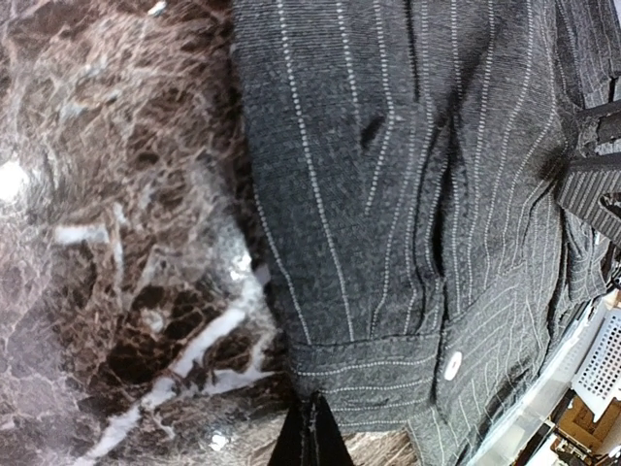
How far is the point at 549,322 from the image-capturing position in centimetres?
18.3

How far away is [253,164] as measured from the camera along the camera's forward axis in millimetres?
64

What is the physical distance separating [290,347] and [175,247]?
0.125 feet

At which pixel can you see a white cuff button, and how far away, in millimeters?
(451,365), 109 millimeters

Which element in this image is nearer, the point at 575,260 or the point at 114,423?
the point at 114,423

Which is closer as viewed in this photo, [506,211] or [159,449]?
[159,449]

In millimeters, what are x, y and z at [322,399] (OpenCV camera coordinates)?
(6, 46, 85)

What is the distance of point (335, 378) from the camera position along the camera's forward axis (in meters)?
0.085

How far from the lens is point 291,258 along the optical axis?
0.072 m

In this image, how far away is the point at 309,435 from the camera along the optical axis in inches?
2.79

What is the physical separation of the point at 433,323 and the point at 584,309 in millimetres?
380

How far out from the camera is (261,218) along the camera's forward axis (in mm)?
69

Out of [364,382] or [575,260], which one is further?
[575,260]

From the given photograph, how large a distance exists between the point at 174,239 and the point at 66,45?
0.044m

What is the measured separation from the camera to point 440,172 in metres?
0.081

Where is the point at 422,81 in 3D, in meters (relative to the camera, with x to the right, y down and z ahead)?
(0.029, -0.036, 0.070)

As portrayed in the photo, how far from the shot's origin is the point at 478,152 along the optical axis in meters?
0.082
